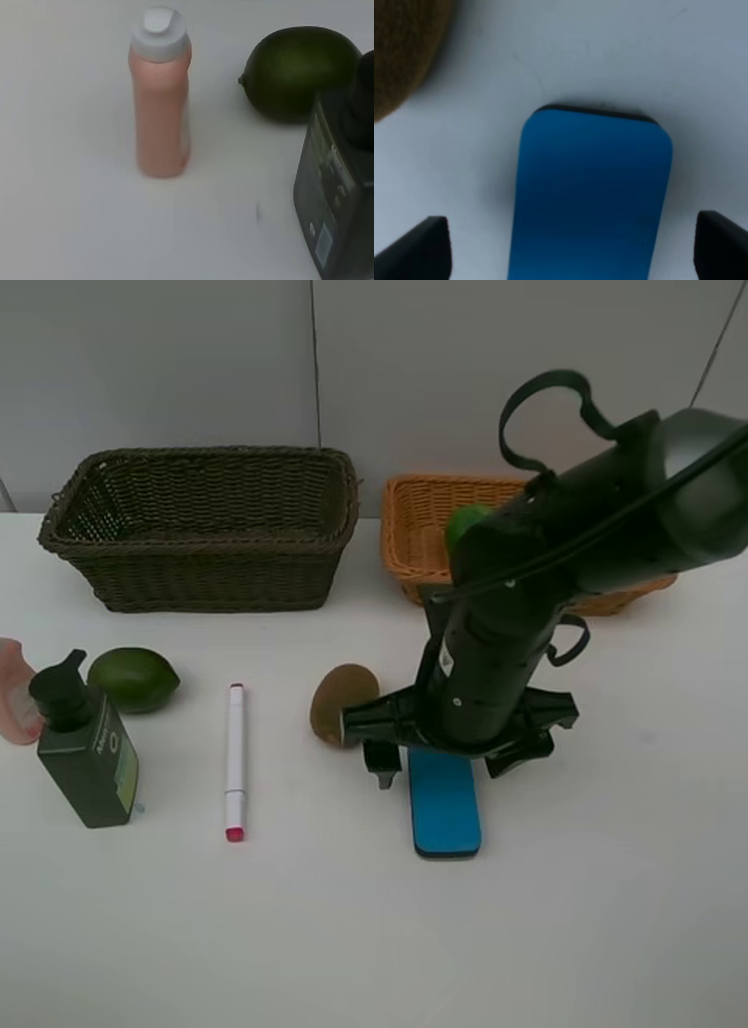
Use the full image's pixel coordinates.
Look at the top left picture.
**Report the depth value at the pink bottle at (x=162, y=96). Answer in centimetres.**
roughly 37.3cm

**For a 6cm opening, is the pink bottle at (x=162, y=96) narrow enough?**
yes

